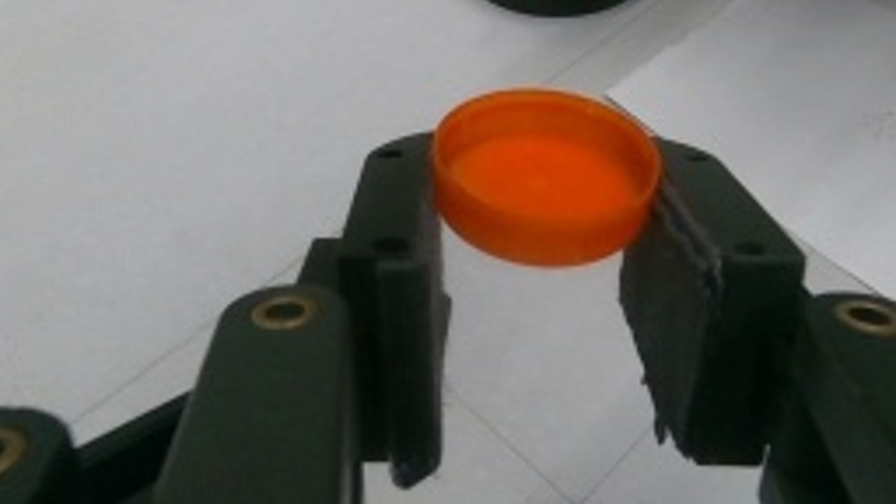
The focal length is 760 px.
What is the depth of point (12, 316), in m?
0.185
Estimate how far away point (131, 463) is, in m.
0.074
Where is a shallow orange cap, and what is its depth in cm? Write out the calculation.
Position in the image: (547, 166)
Edge pixels: (435, 176), (656, 176)
Size in pixels = 656 - 435 = 221 px
Physical size ≈ 3.2 cm
Distance from the camera = focal length * physical size / size in pixels = 760 * 3.2 / 221 = 11.0 cm
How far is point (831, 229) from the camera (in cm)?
19.9
